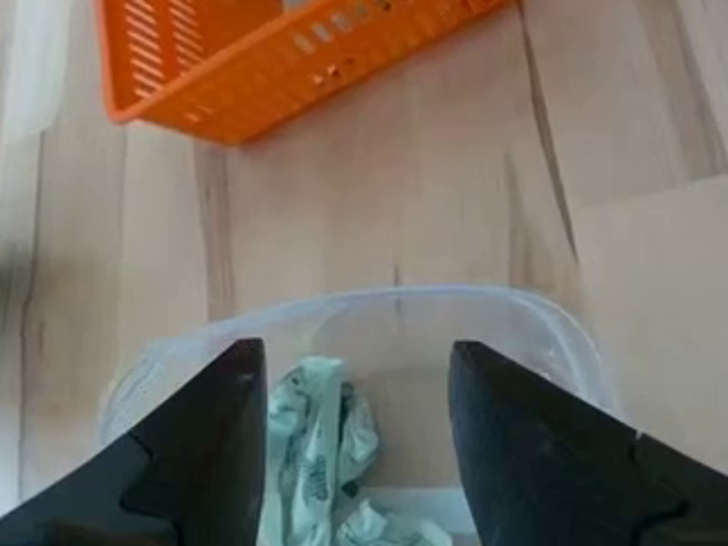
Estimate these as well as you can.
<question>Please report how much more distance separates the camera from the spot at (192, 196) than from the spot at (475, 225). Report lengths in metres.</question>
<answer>0.055</answer>
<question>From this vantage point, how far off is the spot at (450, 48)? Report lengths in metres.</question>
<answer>0.255</answer>
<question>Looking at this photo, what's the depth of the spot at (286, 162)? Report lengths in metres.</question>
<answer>0.272</answer>
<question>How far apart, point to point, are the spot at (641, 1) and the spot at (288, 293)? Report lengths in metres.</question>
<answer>0.147</answer>
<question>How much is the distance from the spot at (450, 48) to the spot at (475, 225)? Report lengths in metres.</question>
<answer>0.067</answer>
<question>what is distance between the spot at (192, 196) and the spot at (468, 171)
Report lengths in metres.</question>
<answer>0.113</answer>
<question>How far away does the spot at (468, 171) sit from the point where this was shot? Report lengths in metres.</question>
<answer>0.239</answer>
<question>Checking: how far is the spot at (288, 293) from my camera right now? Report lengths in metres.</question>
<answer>0.255</answer>
